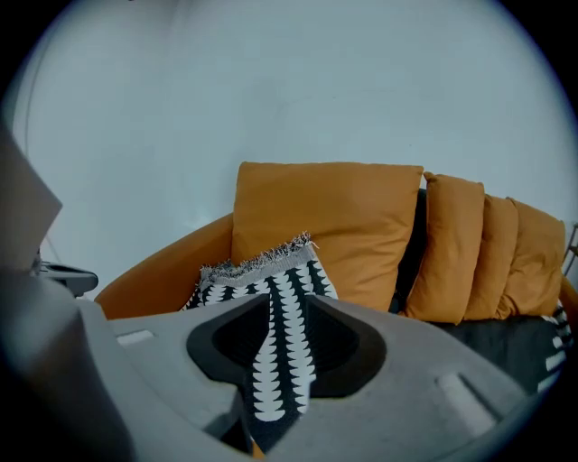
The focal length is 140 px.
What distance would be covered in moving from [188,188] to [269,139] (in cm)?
72.7

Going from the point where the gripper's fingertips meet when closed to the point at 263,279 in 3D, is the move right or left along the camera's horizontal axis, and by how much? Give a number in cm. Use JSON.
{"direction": "left", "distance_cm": 5.4}

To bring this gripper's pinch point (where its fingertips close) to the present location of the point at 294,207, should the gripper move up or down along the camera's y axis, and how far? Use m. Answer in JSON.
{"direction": "up", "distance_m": 0.102}

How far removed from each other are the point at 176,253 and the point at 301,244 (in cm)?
34.9

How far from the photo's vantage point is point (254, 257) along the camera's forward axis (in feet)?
1.16

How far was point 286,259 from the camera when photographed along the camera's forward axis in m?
0.30

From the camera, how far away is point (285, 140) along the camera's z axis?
1.430 ft

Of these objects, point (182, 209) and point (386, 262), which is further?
point (182, 209)

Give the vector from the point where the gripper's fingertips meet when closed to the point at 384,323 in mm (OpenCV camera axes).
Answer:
(59, -2, -51)

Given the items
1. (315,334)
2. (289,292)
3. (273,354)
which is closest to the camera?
(315,334)

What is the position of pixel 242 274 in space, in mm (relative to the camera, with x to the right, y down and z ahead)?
(-129, 133, 372)

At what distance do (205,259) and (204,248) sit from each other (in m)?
0.04

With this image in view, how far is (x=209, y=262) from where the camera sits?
1.316ft

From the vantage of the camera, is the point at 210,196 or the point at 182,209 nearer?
the point at 210,196

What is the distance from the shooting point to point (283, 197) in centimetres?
32.3

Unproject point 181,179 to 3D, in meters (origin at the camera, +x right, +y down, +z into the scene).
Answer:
(-0.753, -0.355, 0.807)

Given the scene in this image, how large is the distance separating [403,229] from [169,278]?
0.57m

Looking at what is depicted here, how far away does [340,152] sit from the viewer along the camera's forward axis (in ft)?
1.24

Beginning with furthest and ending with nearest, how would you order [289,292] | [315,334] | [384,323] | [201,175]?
[201,175], [289,292], [315,334], [384,323]

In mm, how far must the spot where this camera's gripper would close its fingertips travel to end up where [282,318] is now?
225

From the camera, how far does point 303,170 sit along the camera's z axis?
1.040 feet

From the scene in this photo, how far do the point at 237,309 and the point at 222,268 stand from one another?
15.65 inches

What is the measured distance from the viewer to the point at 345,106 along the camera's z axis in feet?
1.02

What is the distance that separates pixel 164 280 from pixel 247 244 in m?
0.25

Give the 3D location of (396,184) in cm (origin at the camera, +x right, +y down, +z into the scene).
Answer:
(22.4, -9.0, 22.8)

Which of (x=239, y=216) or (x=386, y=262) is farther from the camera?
(x=239, y=216)

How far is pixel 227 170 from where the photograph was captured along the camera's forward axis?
0.61 meters
